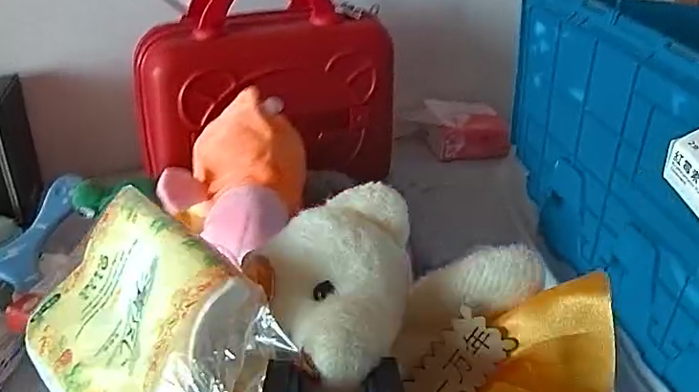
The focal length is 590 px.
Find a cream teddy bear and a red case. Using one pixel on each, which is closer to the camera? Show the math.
Cream teddy bear: pixel (347, 294), depth ≈ 12.3 cm
Red case: pixel (326, 61), depth ≈ 63.4 cm
Depths: 12.3 < 63.4
Closer to the camera: cream teddy bear
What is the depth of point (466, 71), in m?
0.901
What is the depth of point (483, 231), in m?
0.702
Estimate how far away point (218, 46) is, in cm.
58.9
